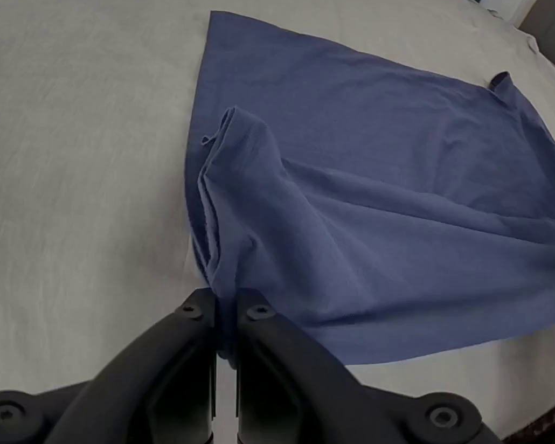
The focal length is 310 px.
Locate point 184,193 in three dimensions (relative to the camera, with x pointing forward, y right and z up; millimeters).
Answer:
(194, -61, 18)

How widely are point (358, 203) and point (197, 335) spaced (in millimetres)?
168

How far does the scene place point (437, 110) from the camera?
0.992ft

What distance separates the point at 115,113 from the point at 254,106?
0.373 ft

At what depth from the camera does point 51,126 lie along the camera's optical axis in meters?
0.18

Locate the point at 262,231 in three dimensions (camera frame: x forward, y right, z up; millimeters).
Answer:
(146, -7, -5)

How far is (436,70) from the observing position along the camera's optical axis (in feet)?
1.23

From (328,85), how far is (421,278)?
19.1cm

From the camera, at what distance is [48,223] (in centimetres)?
15.6

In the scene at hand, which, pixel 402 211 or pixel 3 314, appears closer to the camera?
pixel 3 314

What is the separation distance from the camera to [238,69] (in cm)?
25.1

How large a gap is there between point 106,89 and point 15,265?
0.513 ft

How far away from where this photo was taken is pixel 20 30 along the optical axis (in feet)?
0.65

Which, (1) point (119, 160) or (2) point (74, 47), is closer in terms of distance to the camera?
(1) point (119, 160)

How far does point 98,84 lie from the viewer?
205mm

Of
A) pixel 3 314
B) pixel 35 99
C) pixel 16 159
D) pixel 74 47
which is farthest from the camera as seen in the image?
pixel 74 47

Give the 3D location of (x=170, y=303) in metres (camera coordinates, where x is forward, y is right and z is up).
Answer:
(0.166, -0.059, -0.049)

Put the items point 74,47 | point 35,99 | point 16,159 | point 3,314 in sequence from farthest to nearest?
1. point 74,47
2. point 35,99
3. point 16,159
4. point 3,314

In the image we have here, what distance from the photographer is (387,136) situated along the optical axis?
0.861 ft

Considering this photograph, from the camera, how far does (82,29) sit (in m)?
0.22

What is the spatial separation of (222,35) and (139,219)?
0.688 feet

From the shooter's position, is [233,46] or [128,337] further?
[233,46]

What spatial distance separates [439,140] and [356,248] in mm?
170
